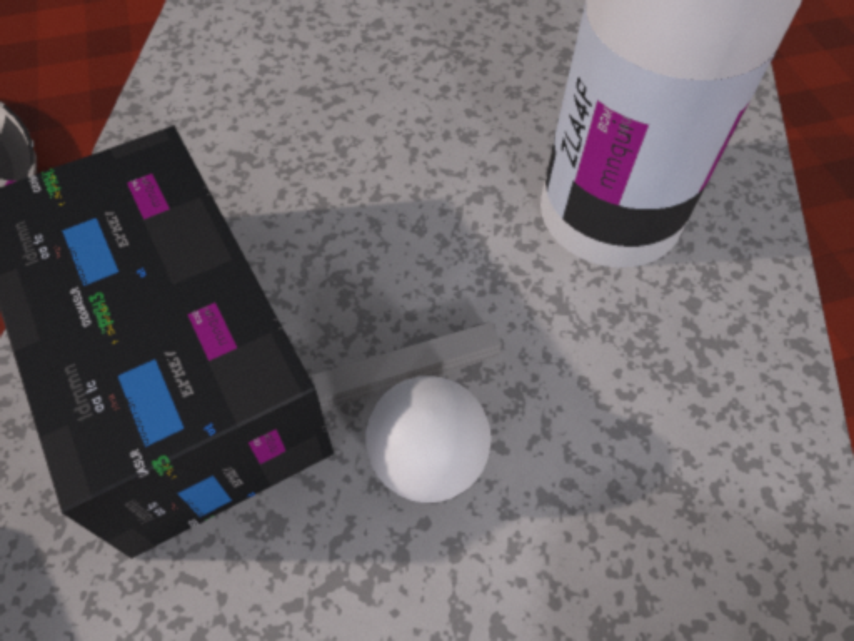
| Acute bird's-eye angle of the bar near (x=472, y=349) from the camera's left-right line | 19 degrees |
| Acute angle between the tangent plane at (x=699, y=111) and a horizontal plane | 90 degrees |
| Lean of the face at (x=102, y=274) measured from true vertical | 90 degrees |
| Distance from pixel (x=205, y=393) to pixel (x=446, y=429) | 7.4 centimetres |
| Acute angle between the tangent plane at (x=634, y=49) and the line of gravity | 0 degrees |
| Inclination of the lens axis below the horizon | 59 degrees |
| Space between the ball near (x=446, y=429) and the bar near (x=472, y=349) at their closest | 1.2 centimetres |
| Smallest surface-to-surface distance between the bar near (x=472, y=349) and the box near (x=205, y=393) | 0.3 centimetres |
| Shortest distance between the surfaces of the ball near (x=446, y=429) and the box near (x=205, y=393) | 1.3 centimetres |
